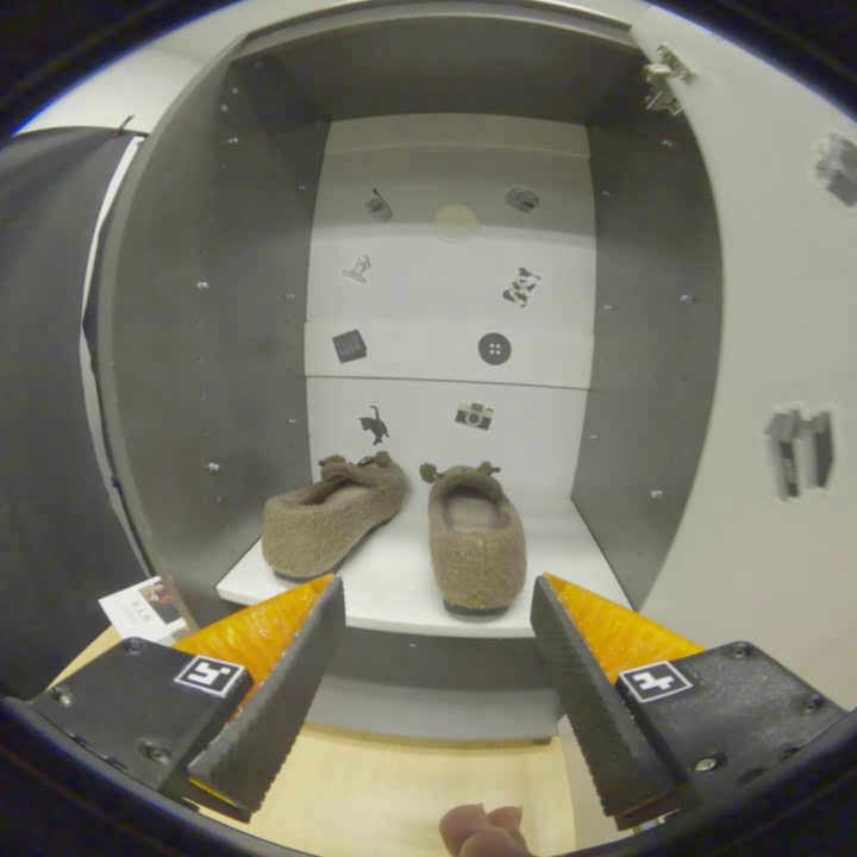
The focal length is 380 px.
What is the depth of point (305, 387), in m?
0.446
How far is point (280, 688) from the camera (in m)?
0.070
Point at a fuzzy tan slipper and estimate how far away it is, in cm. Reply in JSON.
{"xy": [479, 557], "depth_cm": 22.6}
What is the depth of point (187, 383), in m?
0.242
